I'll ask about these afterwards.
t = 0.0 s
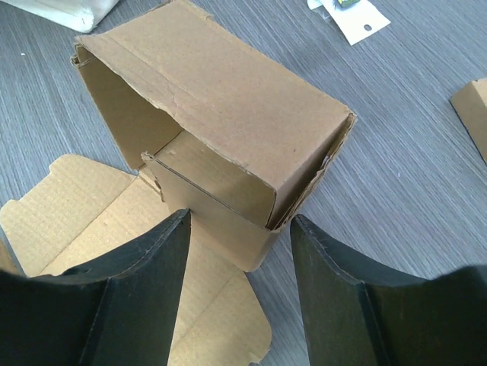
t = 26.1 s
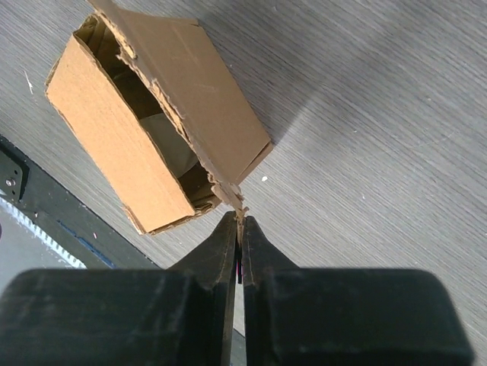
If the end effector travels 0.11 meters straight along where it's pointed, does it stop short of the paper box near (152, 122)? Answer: no
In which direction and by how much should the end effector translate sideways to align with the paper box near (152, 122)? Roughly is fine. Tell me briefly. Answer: Roughly 0.05 meters left.
